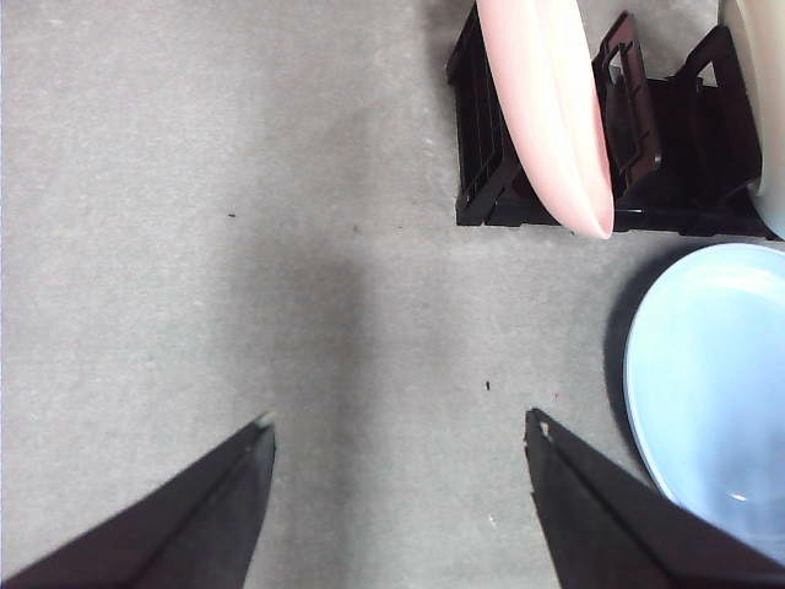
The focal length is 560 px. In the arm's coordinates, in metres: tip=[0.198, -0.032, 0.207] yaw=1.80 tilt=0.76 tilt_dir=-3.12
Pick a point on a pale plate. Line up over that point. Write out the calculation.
Pale plate: at (763, 109)
Where the gripper would land: (338, 483)
Error right in the picture ≈ 0.202 m
Error up in the picture ≈ 0.176 m
Picture right, in the arm's axes = (cos(yaw), sin(yaw)) = (cos(1.80), sin(1.80)) = (-0.227, 0.974)
Picture up, in the arm's axes = (-sin(yaw), cos(yaw)) = (-0.974, -0.227)
Move = error right * picture right + error up * picture up = 0.202 * (-0.227, 0.974) + 0.176 * (-0.974, -0.227) = (-0.217, 0.157) m
Goal = tip + move = (0.198, -0.032) + (-0.217, 0.157) = (-0.019, 0.125) m
Length of the move = sqrt((-0.217)^2 + 0.157^2) = 0.268 m
Lined up already (within 0.02 m)? 0.268 >= 0.02, so no
